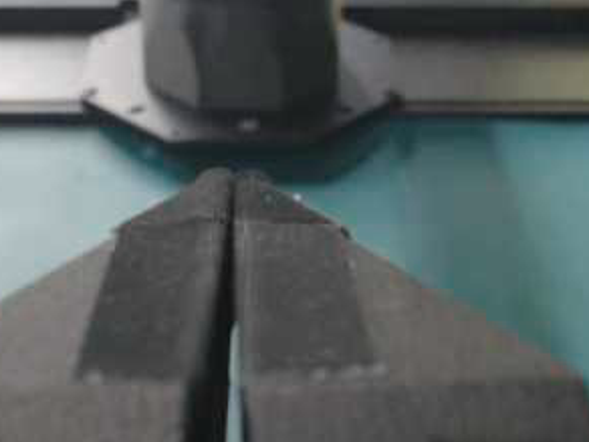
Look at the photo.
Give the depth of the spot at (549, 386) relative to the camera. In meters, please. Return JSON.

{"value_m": 0.090}

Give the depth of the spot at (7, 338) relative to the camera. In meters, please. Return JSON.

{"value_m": 0.099}

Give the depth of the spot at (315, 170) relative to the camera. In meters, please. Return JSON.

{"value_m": 0.683}

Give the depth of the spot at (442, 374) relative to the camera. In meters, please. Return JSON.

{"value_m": 0.092}

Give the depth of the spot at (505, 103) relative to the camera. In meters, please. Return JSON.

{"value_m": 0.743}

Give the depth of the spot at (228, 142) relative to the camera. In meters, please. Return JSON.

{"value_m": 0.678}

